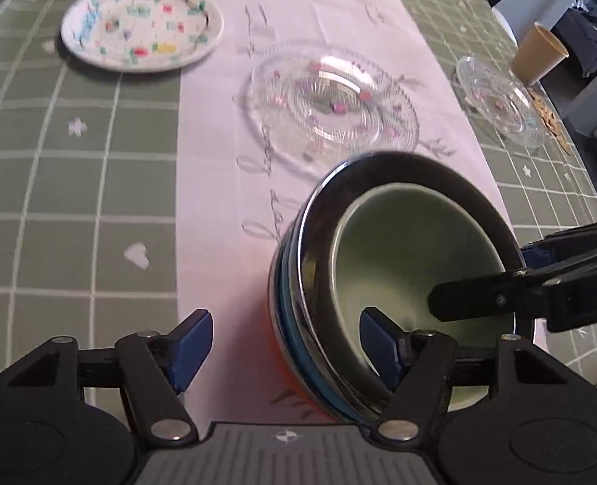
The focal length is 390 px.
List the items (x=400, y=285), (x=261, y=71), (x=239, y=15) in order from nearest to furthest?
(x=400, y=285)
(x=261, y=71)
(x=239, y=15)

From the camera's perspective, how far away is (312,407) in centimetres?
20.9

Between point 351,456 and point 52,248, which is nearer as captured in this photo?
point 351,456

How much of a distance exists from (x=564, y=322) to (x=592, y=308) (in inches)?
0.49

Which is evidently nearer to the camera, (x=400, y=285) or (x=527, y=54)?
(x=400, y=285)

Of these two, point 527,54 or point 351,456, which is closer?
point 351,456

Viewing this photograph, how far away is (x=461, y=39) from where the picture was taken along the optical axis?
49.4cm

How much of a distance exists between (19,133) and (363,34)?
0.365 m

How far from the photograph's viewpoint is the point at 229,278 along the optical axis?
0.227 m

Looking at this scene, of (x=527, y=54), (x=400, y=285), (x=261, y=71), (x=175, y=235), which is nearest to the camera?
(x=400, y=285)

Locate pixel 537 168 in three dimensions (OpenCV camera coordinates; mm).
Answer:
(293, -87, 405)

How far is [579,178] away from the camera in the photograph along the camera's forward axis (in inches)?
17.59

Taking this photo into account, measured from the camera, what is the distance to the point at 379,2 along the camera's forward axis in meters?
0.455

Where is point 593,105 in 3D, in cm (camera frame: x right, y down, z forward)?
(198.9, -88.4, 193.3)

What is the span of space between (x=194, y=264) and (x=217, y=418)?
0.090 m

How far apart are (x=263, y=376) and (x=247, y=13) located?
0.343m

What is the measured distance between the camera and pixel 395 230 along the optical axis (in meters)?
0.163

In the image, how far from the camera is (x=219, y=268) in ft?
0.747

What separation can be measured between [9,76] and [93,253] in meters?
0.182

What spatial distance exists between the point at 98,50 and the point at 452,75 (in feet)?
1.296

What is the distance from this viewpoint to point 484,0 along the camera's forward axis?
0.656 meters

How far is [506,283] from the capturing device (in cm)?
14.4

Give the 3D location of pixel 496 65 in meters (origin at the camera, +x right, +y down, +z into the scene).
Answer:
(0.307, -0.268, 0.499)
